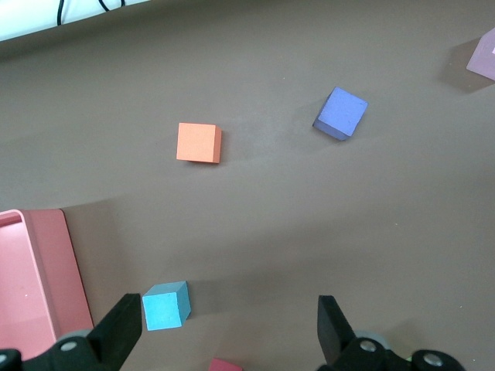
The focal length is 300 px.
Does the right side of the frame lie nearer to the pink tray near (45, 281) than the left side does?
no

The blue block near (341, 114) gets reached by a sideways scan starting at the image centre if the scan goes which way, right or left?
right

